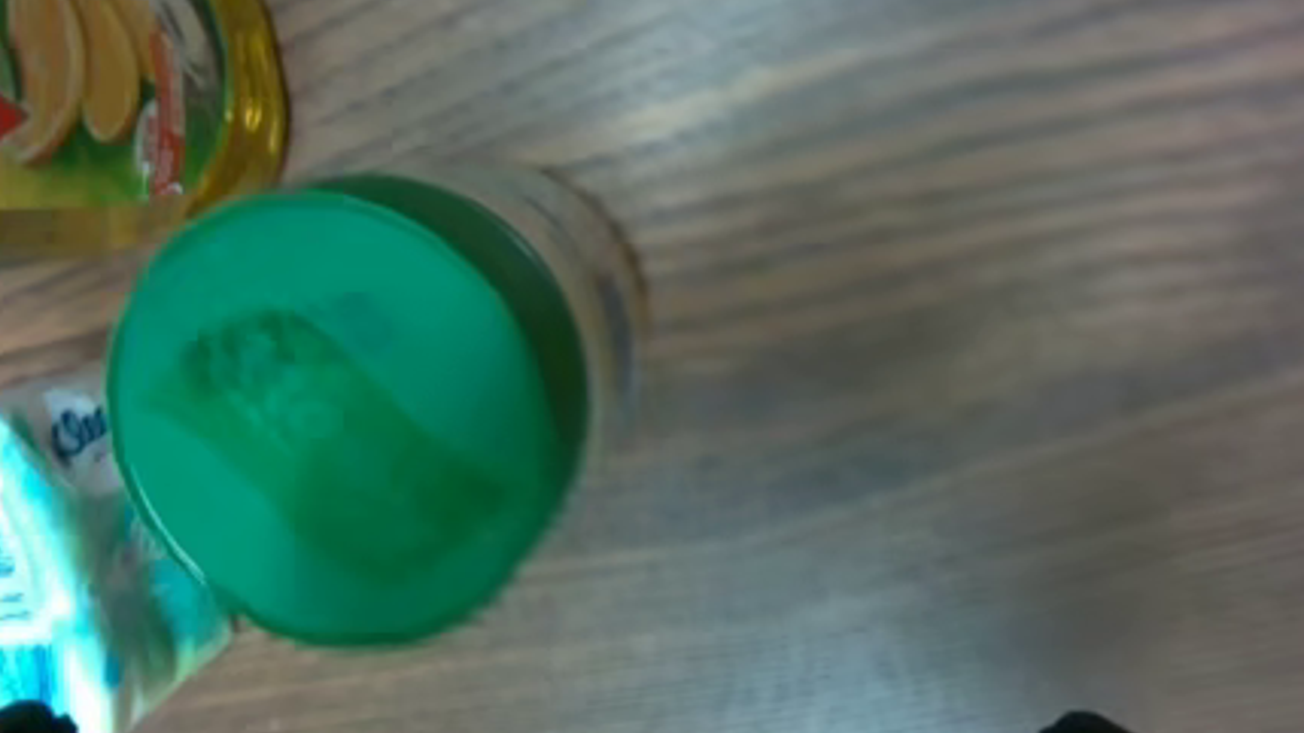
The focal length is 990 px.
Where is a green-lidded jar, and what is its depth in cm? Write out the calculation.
Position in the image: (375, 357)
Endpoints: (376, 174), (376, 643)
Size in pixels = 643 - 174 = 469 px
Real size: about 6.5 cm
Depth = focal length * real size / size in pixels = 990 * 6.5 / 469 = 13.7 cm
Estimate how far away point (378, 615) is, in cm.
13.9
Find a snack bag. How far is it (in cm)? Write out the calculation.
Position in the image: (95, 625)
Endpoints: (23, 387), (130, 726)
Size in pixels = sqrt((130 - 23)^2 + (726 - 387)^2) = 355 px
Real size: about 7.4 cm
Depth = focal length * real size / size in pixels = 990 * 7.4 / 355 = 20.6 cm
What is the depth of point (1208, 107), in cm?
17.4
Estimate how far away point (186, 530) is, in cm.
14.1
